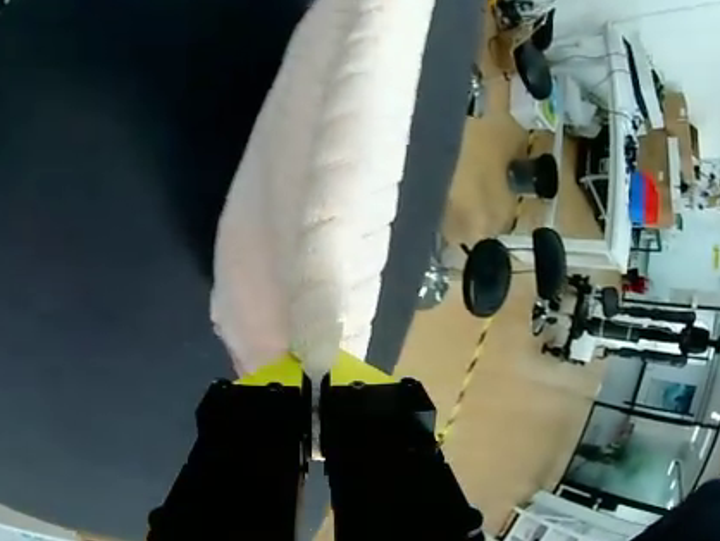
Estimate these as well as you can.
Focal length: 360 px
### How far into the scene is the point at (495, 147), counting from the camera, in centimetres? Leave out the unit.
177.0

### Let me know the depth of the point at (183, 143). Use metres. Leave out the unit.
0.334

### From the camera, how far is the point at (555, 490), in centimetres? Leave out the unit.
332.4

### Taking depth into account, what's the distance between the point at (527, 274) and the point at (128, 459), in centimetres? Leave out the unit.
223.8

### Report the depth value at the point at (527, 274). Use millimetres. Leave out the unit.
2121

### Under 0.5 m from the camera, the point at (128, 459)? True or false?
True

